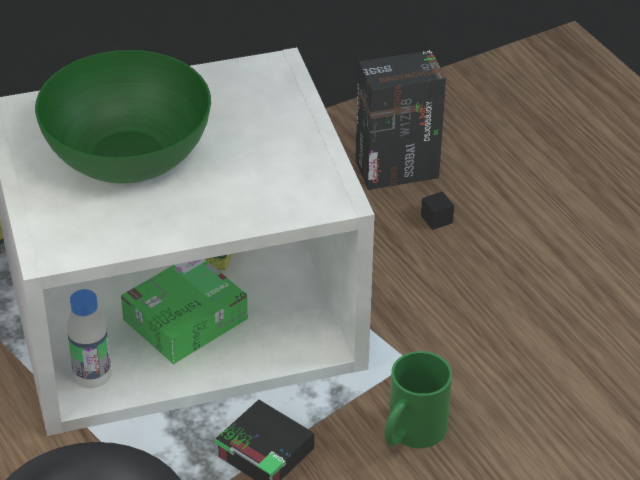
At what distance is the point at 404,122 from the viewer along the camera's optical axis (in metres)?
2.23

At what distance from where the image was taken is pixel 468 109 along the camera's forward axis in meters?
2.42

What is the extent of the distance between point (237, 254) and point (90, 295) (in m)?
0.28

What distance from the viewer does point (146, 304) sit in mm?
2043

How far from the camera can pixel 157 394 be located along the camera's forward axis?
199.7 centimetres

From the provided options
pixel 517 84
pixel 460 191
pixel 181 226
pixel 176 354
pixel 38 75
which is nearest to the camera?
pixel 181 226

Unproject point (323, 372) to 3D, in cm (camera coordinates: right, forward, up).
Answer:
(0.4, 203.4, -15.5)

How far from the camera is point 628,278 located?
2.17m

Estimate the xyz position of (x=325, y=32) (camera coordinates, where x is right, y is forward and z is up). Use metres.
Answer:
(0.012, 3.942, 0.471)

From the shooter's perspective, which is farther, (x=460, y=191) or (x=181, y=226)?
(x=460, y=191)

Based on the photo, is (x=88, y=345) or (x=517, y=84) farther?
(x=517, y=84)

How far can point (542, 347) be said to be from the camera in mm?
2083

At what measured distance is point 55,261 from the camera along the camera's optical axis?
1828 mm

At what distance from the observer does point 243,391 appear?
2.02 metres

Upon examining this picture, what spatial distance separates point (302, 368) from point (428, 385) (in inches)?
5.97

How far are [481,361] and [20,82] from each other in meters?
1.99

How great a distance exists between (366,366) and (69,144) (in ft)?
1.43

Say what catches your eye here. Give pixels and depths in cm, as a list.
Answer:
- bottle (88, 340): 195.0 cm
- box (264, 443): 193.1 cm
